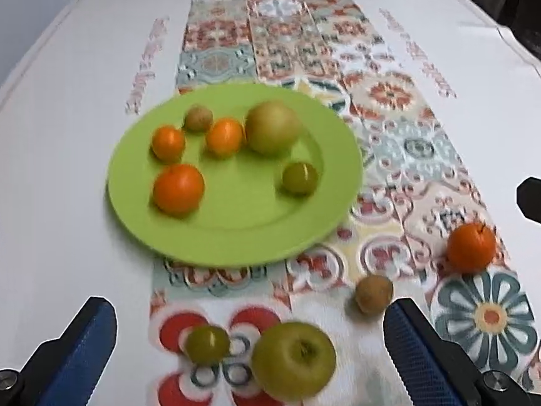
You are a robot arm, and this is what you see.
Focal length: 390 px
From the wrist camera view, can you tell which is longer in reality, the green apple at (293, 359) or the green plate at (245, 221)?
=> The green plate.
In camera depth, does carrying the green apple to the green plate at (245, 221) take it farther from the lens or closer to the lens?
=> Farther.
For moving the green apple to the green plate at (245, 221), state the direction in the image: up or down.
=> Up.
